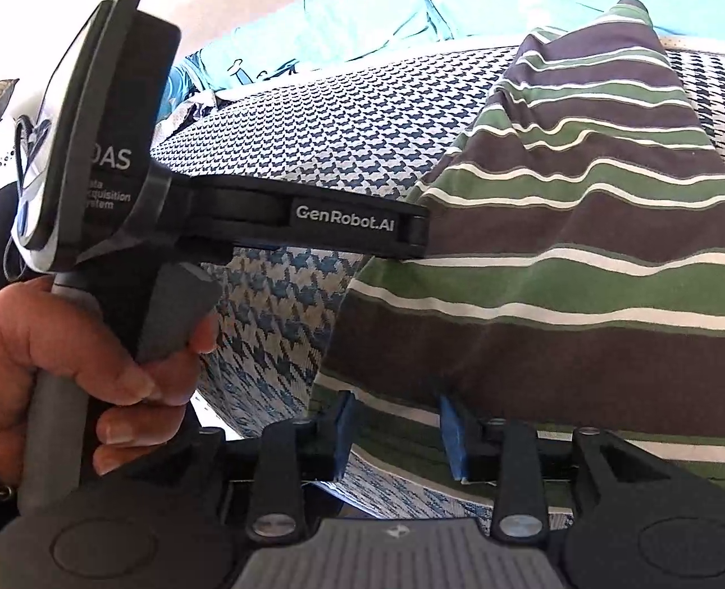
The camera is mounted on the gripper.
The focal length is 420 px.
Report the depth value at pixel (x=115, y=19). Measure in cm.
About 8.3 cm from the camera.
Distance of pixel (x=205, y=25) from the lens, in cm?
Looks like 125.0 cm.
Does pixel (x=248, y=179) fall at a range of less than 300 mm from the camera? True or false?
True
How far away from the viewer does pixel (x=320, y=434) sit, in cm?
It's about 9.5 cm away.
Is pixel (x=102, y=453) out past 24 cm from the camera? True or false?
False
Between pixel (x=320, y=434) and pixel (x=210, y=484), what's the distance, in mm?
Looks like 33 mm.
